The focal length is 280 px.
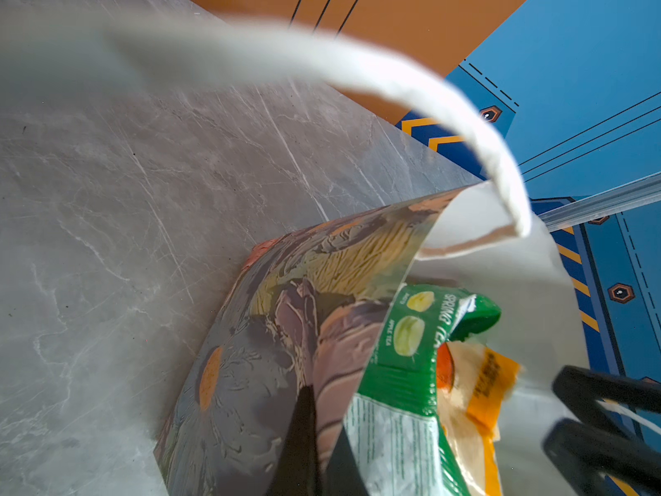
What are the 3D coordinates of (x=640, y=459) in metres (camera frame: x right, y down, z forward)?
(0.129, 0.082, 0.123)

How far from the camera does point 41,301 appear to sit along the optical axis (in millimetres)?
238

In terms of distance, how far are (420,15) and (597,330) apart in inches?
34.80

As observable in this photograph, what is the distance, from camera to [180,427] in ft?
0.653

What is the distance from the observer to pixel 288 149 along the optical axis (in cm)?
42.8

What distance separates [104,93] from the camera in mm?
311

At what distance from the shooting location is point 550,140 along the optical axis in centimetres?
64.2

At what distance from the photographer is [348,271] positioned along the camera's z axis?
10.4 centimetres

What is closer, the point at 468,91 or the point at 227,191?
the point at 227,191

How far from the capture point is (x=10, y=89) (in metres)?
0.266

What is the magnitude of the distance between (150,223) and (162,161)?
0.076 meters

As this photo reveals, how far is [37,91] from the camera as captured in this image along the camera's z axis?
0.277 m

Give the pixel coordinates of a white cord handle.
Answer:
(467, 128)

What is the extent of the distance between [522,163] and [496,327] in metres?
0.662

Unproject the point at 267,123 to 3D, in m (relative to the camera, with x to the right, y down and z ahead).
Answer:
(-0.099, -0.180, 0.421)

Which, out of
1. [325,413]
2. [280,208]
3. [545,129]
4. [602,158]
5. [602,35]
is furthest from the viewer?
[602,158]

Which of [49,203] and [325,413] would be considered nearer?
[325,413]

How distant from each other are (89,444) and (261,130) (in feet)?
1.259
